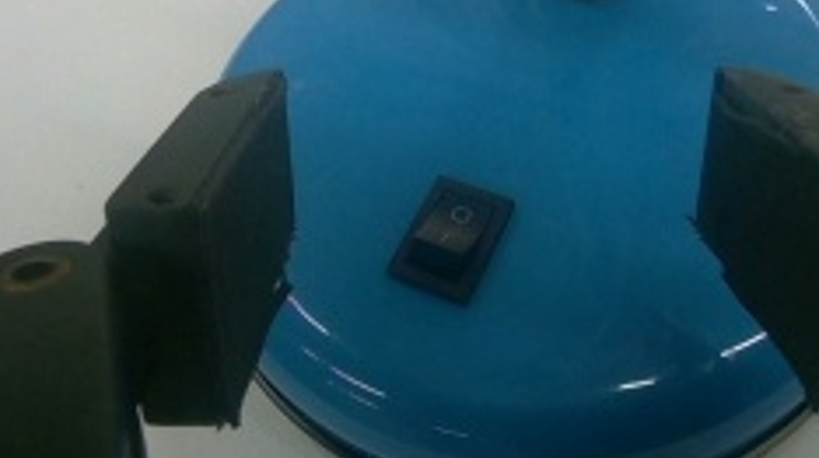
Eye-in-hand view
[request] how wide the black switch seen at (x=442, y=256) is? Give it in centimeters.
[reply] 1.4 cm.
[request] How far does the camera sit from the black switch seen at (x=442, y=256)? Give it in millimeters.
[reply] 128 mm.
